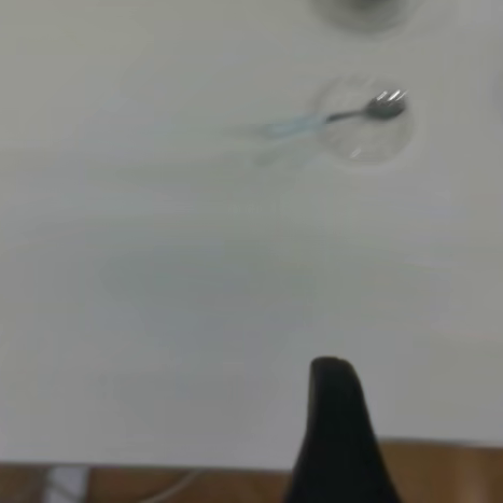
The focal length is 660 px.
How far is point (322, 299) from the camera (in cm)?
50.7
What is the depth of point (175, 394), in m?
0.471
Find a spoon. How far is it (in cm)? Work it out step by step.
Location: (389, 103)
Opposite edges: (278, 137), (405, 99)
Size in pixels = sqrt((405 - 278)^2 + (137 - 99)^2) = 133 px
True size ≈ 12.0 cm
Depth = focal length * true size / size in pixels = 660 * 12.0 / 133 = 59.5 cm
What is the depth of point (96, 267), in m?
0.509
